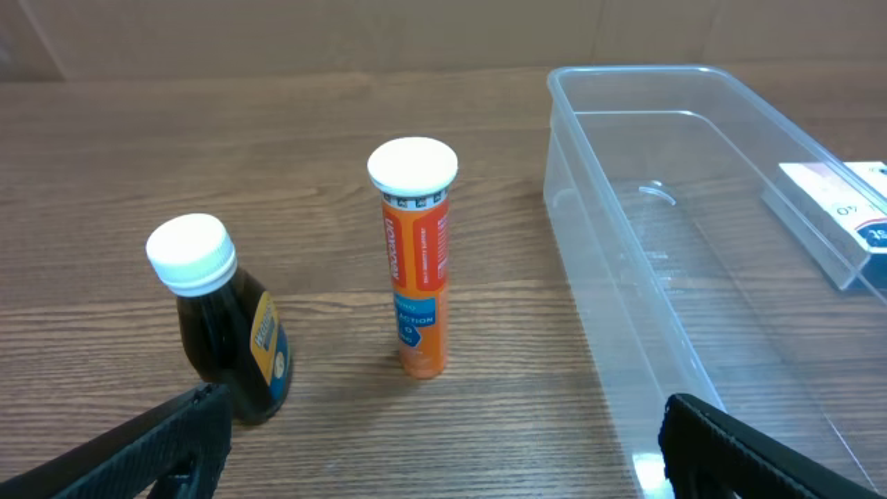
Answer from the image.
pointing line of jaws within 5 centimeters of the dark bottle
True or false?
false
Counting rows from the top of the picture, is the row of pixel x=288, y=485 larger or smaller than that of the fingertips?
larger
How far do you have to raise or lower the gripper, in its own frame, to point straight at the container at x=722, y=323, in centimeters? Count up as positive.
-9.3
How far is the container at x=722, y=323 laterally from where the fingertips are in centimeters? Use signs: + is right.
17.5
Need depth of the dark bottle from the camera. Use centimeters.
19.6
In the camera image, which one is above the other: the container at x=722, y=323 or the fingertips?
the container at x=722, y=323
